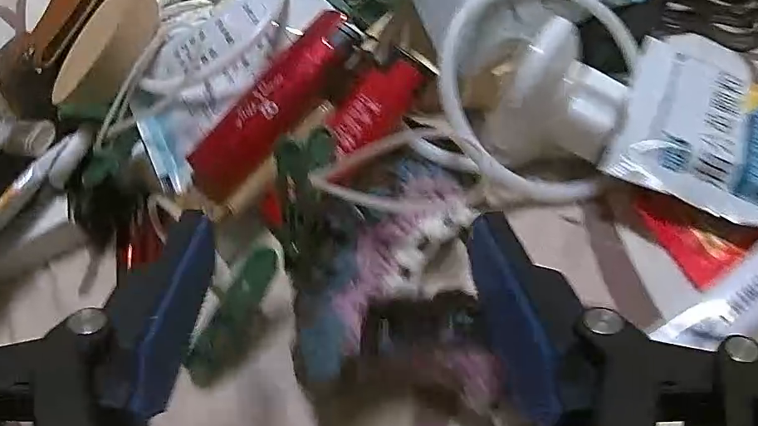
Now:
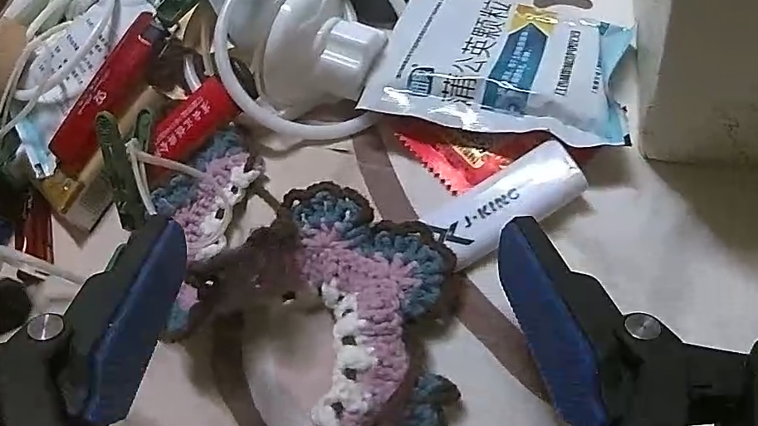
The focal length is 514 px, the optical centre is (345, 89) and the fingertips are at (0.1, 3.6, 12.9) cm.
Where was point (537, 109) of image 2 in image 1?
out of view
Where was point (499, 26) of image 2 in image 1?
[737, 104]
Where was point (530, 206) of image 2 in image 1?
out of view
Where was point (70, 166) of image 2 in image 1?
[212, 186]
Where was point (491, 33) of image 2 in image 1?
[731, 110]
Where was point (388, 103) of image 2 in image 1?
[638, 173]
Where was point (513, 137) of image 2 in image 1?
[757, 230]
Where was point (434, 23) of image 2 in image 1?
[675, 87]
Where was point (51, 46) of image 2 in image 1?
[193, 30]
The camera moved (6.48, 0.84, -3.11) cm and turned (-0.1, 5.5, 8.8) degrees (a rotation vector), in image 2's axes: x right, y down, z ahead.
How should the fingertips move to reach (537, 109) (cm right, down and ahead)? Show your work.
Match in image 1: out of view, so can't triangulate
Estimated depth ≈ 15.6 cm
Right of the camera ≈ 6.1 cm
Down from the camera ≈ 0.6 cm
From the fingertips = (right, down, depth) - fingertips = (6.1, 0.6, 15.6) - (0.1, 3.6, 12.9) = (6.0, -3.0, 2.7) cm
Between the fingers? no
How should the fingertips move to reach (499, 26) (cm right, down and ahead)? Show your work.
Match in image 1: (737, 104)
Lens distortion: too large to triangulate
Estimated depth ≈ 18.5 cm
Right of the camera ≈ 5.7 cm
Down from the camera ≈ -2.3 cm
From the fingertips = (right, down, depth) - fingertips = (5.7, -2.3, 18.5) - (0.1, 3.6, 12.9) = (5.6, -5.9, 5.6) cm
Between the fingers? no
